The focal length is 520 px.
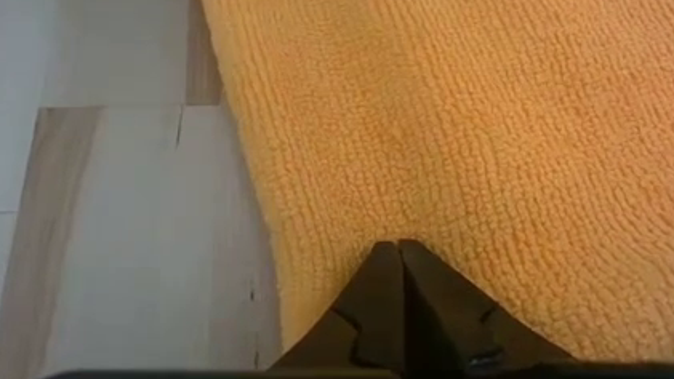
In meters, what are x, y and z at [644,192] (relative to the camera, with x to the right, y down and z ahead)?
(0.066, 0.001, 0.111)

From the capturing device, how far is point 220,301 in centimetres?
10.1

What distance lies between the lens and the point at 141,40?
0.399ft

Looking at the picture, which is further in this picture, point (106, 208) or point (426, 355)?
point (106, 208)

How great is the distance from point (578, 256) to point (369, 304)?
0.053 metres

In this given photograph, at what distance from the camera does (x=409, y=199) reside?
0.107 metres

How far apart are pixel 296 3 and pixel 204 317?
7.4 cm

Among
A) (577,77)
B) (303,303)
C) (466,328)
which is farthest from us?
(577,77)

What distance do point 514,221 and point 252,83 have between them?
0.063m

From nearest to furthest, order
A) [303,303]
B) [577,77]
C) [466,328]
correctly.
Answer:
[466,328], [303,303], [577,77]

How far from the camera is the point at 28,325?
99mm

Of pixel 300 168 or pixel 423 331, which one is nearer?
pixel 423 331

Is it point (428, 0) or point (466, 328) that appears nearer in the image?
point (466, 328)

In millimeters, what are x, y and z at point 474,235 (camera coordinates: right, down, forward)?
(28, 9, 105)

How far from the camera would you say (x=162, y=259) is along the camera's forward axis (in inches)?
4.14

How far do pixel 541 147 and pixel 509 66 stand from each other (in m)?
0.021

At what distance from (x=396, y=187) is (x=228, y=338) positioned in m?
0.044

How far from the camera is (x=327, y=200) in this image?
0.106 m

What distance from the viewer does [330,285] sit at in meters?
0.099

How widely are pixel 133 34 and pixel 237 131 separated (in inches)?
1.51

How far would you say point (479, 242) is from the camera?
0.342ft

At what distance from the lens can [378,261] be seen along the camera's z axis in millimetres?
94

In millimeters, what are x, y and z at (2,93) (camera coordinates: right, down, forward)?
(-76, -22, 116)
